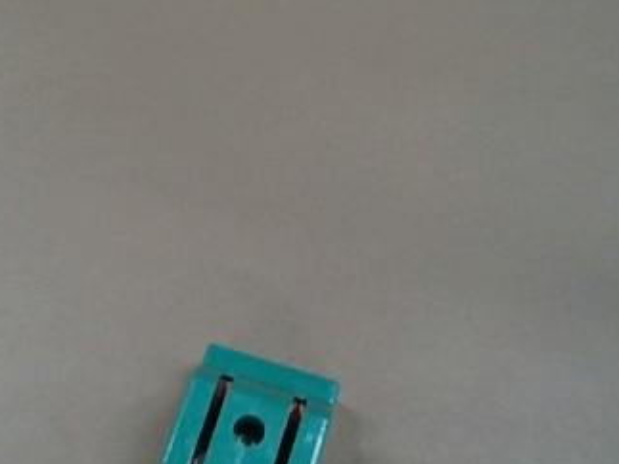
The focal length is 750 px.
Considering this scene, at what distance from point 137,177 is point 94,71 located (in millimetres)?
55

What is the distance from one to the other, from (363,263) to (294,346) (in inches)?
1.65

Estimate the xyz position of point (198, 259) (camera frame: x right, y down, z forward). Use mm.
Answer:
(-41, 10, 274)

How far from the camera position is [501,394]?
0.860 ft

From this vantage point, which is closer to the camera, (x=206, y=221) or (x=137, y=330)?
(x=137, y=330)

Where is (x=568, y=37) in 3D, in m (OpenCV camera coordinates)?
(0.107, -0.080, 0.341)

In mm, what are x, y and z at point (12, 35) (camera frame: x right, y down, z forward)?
(-127, -84, 315)

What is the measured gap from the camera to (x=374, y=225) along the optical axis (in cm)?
28.9

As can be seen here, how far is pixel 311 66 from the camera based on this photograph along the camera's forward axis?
32.1 centimetres

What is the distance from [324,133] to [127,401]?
13.2 cm

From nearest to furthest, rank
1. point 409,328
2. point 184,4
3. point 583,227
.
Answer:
point 409,328
point 583,227
point 184,4

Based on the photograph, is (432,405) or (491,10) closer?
(432,405)

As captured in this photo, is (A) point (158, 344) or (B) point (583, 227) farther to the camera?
(B) point (583, 227)

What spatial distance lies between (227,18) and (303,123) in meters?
0.062

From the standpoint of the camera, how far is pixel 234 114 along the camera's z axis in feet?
1.006

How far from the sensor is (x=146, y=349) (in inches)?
10.06

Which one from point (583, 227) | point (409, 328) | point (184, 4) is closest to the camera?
point (409, 328)

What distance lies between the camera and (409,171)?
0.301 metres

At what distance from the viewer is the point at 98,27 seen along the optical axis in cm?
32.1

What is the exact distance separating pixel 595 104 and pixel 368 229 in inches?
4.38

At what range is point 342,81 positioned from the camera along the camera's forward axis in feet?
1.047

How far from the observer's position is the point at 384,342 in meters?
0.266

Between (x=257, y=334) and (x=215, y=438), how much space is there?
0.070 meters
